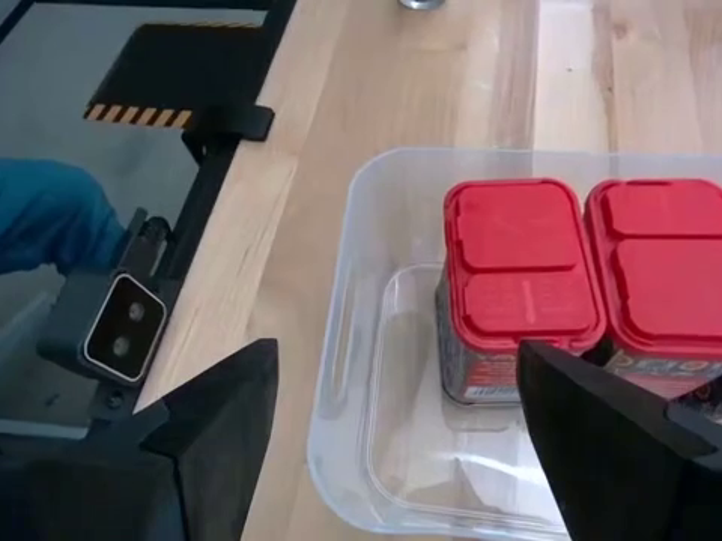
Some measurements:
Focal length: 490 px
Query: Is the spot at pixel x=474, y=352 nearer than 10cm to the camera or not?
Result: No.
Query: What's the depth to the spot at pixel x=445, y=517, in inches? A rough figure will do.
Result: 8
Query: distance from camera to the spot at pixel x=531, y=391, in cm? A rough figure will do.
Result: 10
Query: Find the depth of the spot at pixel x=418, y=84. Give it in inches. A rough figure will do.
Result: 13
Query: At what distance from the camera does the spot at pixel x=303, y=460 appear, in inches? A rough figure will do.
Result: 9
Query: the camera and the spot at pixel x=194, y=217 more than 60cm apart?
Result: No.
